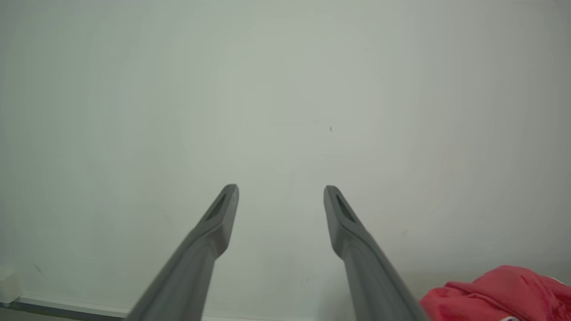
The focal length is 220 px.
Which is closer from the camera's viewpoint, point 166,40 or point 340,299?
point 166,40

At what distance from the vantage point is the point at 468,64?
1.312 ft

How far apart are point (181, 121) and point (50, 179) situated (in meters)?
0.41

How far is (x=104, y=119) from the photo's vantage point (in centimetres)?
49.2

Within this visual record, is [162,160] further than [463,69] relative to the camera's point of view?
Yes

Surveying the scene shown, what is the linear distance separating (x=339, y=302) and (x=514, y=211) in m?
0.46

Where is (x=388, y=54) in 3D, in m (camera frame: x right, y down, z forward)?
(0.202, -0.240, 0.410)

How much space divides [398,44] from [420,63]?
0.186 feet

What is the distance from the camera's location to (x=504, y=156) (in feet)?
1.43

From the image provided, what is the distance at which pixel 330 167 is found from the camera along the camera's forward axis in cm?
47.7

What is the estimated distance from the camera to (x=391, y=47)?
407 mm

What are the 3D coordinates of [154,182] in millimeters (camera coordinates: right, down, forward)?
(-311, 9, 521)

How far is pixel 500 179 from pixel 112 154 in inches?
34.82

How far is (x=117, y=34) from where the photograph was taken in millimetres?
443

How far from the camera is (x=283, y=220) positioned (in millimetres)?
519

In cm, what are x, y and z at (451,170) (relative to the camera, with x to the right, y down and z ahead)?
(36.1, -1.7, 45.5)

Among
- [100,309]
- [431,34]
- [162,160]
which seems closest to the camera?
[431,34]

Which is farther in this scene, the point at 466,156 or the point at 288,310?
the point at 288,310

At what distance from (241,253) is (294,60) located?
46.1 cm

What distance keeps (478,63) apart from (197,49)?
556mm

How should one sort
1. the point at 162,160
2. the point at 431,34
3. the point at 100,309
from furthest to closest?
the point at 100,309, the point at 162,160, the point at 431,34

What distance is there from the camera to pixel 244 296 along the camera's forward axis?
0.59m

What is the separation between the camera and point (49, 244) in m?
0.60
